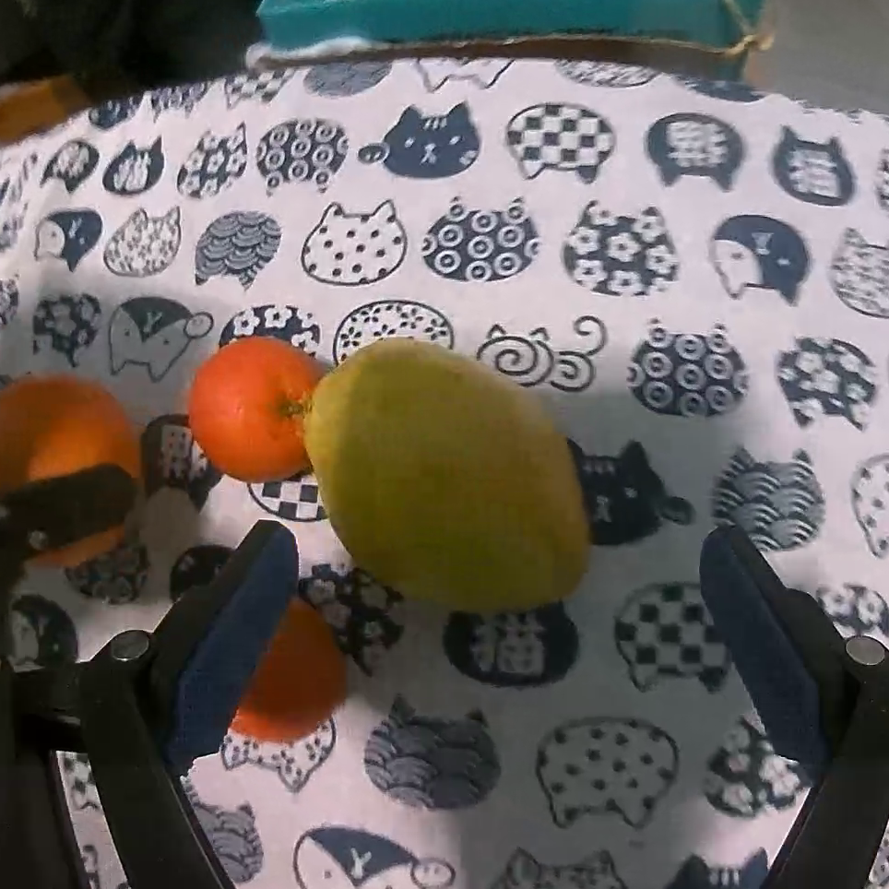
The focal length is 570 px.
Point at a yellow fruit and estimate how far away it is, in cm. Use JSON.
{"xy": [448, 485], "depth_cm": 12.3}
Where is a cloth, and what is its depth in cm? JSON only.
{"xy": [863, 339], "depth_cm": 17.9}
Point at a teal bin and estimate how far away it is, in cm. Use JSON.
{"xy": [684, 11], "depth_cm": 30.0}
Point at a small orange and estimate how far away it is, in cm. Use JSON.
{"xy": [248, 394], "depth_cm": 14.9}
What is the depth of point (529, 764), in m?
0.140
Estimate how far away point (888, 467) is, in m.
0.163
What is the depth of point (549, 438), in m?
0.137
